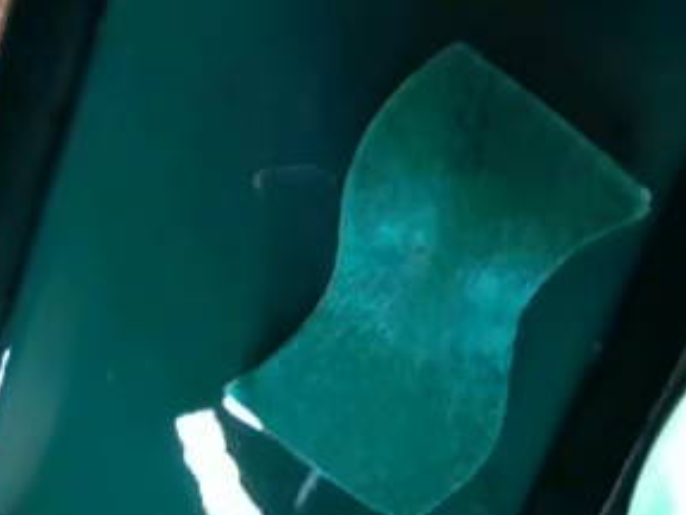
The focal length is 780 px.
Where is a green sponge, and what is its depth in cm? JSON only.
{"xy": [484, 191], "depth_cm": 22.1}
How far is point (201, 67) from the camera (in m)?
0.22
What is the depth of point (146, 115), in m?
0.23
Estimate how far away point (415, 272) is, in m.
0.23
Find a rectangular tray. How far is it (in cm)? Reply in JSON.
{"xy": [668, 36], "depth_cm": 21.5}
